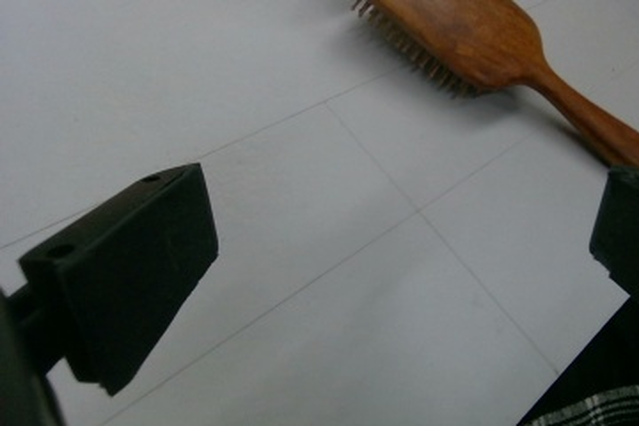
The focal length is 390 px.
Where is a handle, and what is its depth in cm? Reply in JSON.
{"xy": [620, 146], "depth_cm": 24.0}
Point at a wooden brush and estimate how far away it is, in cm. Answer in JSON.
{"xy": [469, 39], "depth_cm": 23.1}
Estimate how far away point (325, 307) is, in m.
0.184
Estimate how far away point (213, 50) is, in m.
0.248
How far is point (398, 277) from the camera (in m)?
0.197
